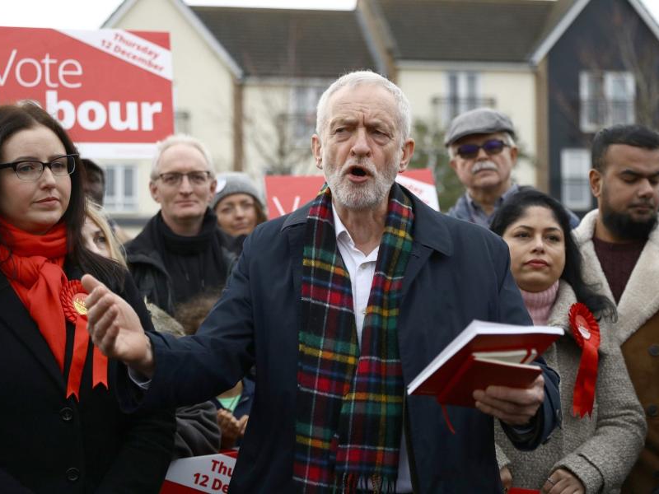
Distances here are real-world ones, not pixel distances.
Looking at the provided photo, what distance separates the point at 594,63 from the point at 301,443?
3078 cm

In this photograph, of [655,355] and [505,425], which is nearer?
[505,425]

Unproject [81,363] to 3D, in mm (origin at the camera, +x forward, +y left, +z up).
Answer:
(3211, 849, -400)

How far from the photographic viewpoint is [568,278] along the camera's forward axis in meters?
4.29

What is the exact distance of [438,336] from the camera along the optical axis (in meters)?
3.04

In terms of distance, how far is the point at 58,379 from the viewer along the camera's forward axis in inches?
125

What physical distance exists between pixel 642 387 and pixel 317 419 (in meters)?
1.89

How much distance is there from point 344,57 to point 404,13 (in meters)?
3.32

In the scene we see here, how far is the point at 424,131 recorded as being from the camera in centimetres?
2644

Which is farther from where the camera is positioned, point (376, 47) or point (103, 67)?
point (376, 47)

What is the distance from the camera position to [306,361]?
307 cm

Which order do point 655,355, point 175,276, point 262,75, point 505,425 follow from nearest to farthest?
point 505,425 < point 655,355 < point 175,276 < point 262,75

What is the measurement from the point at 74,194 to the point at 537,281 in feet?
6.62

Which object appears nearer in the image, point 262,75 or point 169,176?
point 169,176

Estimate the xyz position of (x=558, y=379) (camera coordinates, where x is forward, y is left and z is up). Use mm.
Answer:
(3095, -753, -436)

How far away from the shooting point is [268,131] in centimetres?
3008

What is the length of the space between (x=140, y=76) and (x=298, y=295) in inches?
148

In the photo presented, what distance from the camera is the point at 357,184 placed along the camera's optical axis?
128 inches

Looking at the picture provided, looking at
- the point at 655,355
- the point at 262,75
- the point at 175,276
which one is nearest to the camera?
the point at 655,355

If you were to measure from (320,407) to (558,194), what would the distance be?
104 feet

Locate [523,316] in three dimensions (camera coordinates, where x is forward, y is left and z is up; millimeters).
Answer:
(3135, -648, -232)

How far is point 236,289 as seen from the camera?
3.20m

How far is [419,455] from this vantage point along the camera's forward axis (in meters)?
2.93
